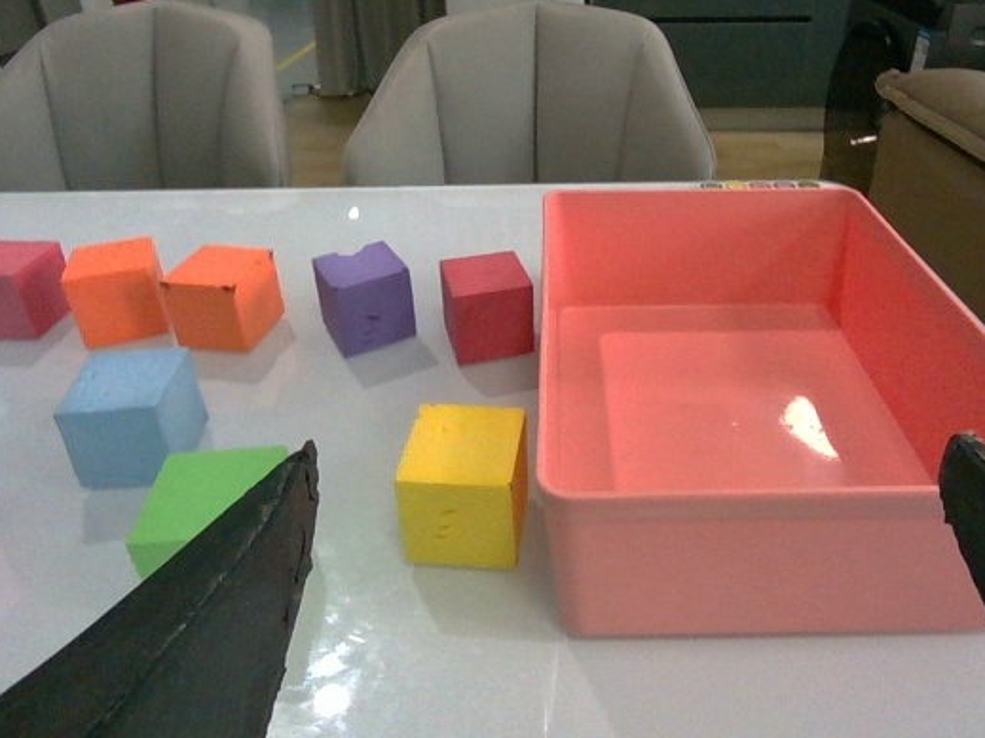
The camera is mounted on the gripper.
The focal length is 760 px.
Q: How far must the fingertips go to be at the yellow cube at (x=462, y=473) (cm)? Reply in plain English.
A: Right now, the yellow cube at (x=462, y=473) is 29.3 centimeters from the gripper tips.
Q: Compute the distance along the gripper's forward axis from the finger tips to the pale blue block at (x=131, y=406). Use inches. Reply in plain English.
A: The axial distance from the jaws to the pale blue block at (x=131, y=406) is 10.5 inches.
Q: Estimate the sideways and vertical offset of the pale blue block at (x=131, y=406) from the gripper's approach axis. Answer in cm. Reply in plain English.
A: To line the gripper up with the pale blue block at (x=131, y=406) in its own frame, it should move 24.3 centimeters to the left and 20.5 centimeters down.
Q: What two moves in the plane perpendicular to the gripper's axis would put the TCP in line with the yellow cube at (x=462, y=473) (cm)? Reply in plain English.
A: The sideways and vertical offset from the gripper's axis to the yellow cube at (x=462, y=473) is 4.6 centimeters to the left and 20.1 centimeters down.
